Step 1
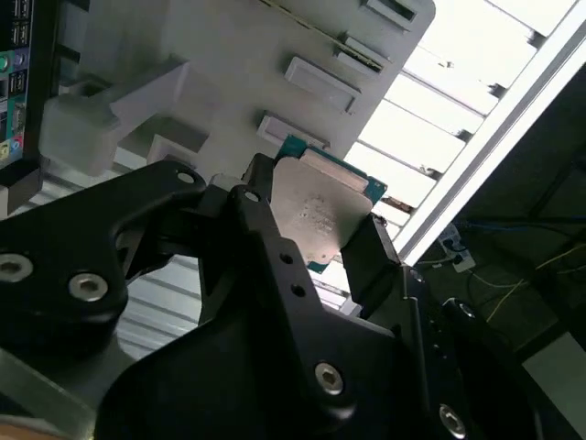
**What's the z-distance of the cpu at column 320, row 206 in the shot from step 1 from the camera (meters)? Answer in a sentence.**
The cpu at column 320, row 206 in the shot from step 1 appears at a camera distance of 0.145 metres.

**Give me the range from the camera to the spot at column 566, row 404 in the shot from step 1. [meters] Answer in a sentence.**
The spot at column 566, row 404 in the shot from step 1 lies at roughly 1.434 metres from the camera.

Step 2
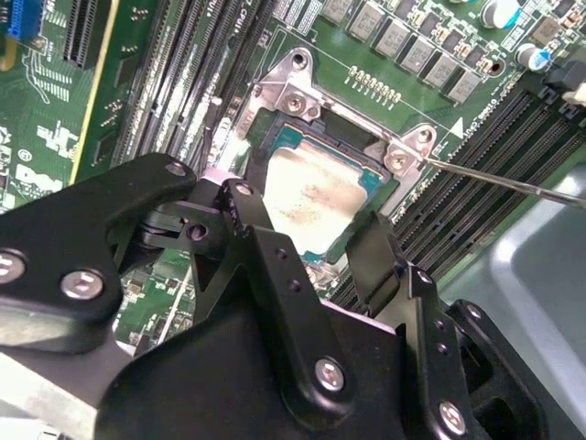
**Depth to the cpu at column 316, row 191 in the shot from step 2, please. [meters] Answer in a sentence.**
The distance between the lens and the cpu at column 316, row 191 in the shot from step 2 is 0.148 metres.

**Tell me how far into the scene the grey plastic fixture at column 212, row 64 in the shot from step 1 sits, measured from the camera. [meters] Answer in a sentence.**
Judging by eye, the grey plastic fixture at column 212, row 64 in the shot from step 1 is 0.269 metres from the camera.

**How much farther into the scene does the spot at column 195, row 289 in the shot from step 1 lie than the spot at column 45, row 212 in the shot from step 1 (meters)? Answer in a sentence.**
The depth gap between the spot at column 45, row 212 in the shot from step 1 and the farther spot at column 195, row 289 in the shot from step 1 is 0.329 metres.

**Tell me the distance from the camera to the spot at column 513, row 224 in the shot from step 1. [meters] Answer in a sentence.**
The range from the camera to the spot at column 513, row 224 in the shot from step 1 is 1.174 metres.

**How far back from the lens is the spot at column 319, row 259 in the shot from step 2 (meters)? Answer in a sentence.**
The distance between the lens and the spot at column 319, row 259 in the shot from step 2 is 0.172 metres.

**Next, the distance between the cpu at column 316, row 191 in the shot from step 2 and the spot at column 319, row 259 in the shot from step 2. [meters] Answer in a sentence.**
The vector from the cpu at column 316, row 191 in the shot from step 2 to the spot at column 319, row 259 in the shot from step 2 has a length of 0.039 metres.

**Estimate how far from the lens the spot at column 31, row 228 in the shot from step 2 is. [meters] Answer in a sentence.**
The depth at the spot at column 31, row 228 in the shot from step 2 is 0.065 metres.

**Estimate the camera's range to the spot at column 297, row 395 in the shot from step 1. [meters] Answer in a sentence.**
The estimated depth of the spot at column 297, row 395 in the shot from step 1 from the camera is 0.057 metres.

